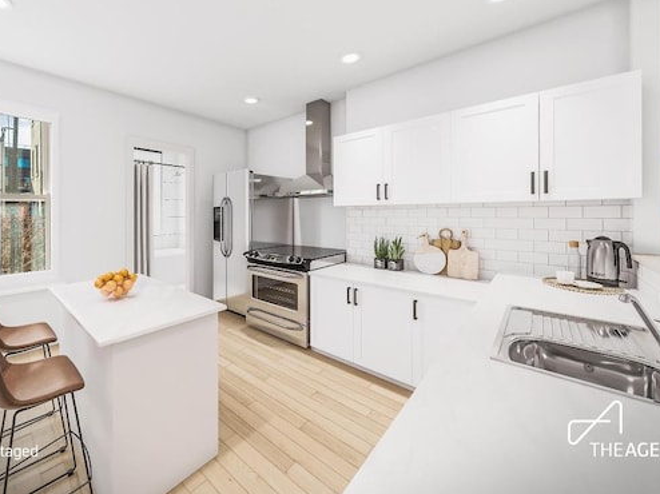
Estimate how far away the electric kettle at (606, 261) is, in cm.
185.0
